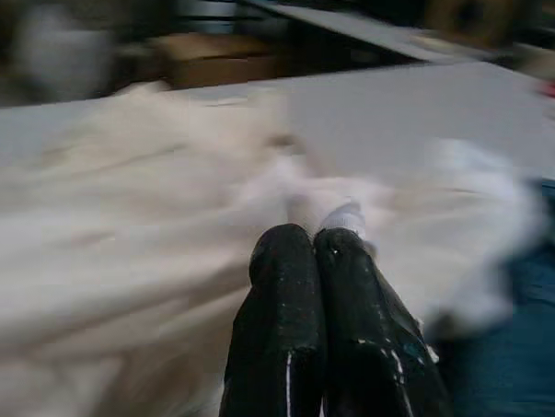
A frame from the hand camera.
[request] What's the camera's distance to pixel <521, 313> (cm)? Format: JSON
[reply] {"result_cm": 18.9}
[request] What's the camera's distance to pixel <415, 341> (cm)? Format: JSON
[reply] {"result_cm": 6.0}
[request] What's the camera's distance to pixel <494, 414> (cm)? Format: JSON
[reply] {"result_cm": 15.9}
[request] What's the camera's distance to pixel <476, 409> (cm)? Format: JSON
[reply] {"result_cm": 16.2}
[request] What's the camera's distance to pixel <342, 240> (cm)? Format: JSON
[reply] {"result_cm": 8.1}
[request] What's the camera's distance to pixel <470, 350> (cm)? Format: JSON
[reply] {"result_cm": 18.0}
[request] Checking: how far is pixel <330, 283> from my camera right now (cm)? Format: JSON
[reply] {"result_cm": 7.0}
